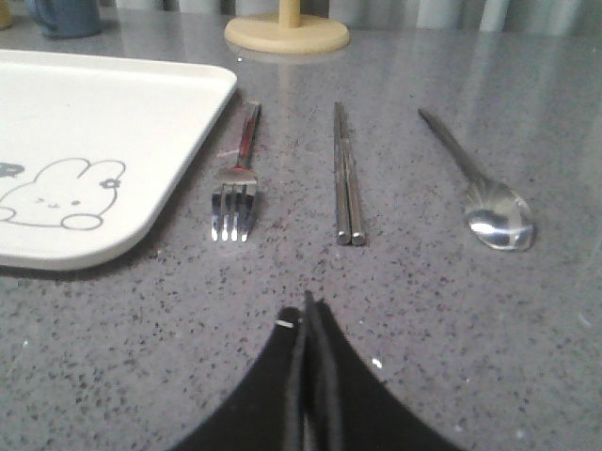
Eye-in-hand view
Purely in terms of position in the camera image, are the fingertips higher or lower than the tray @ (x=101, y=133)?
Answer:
lower
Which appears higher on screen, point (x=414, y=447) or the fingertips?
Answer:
the fingertips
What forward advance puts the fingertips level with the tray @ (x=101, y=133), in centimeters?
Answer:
approximately 22.1 centimetres
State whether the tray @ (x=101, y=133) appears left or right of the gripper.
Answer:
left
